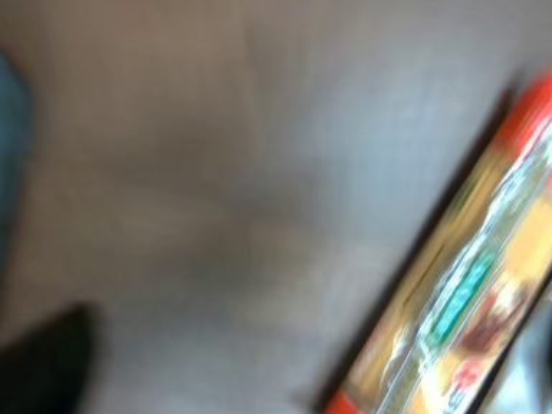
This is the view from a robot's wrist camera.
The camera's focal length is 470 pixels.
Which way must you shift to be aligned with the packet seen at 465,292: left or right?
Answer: Right.
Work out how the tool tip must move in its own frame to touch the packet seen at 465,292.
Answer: 3.7 inches right, 5.0 inches down and 6.0 inches forward.
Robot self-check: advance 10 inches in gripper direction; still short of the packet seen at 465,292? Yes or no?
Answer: No.
